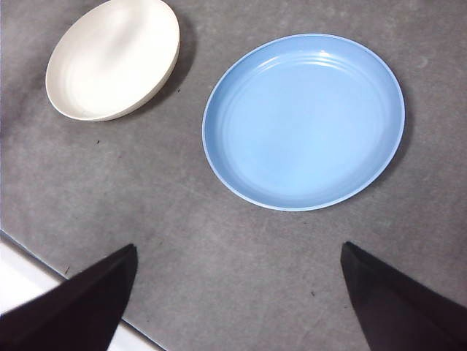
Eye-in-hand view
Q: How far ahead, along the approach direction, is the white plate @ (113, 58) from the gripper fingers? Tell me briefly.
A: Looks like 39 cm.
Q: Which way should I jog the tool to line it up with the blue plate @ (303, 121), left or right? Tell me briefly.
A: Right, that's it.
Q: By how much should the gripper move forward to bring its tips level with the blue plate @ (303, 121)? Tell me briefly.
A: Looks like 24 cm.
Q: Please say if the white plate @ (113, 58) is on the left or right of the tool. Tell me briefly.
A: Hmm, left.
Q: vertical offset, wrist-cam image, gripper line to the white plate @ (113, 58)
Tell me briefly.
A: I'd say 6 cm up.
